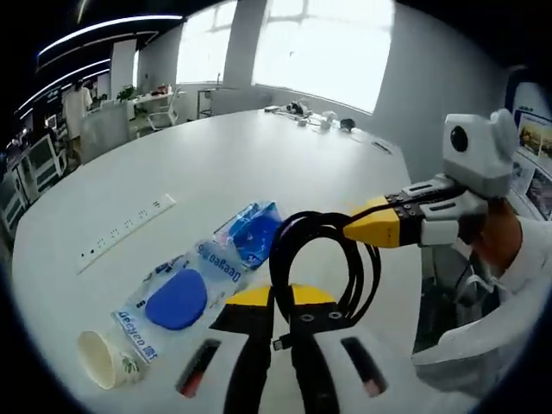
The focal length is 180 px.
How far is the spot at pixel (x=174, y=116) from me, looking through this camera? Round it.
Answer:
About 2.1 meters from the camera.
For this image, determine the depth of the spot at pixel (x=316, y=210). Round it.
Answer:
The camera is 0.4 meters from the spot at pixel (x=316, y=210).
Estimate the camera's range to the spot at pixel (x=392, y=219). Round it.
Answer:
It's 0.1 meters away.
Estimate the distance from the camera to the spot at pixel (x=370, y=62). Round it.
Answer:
1.4 meters from the camera.
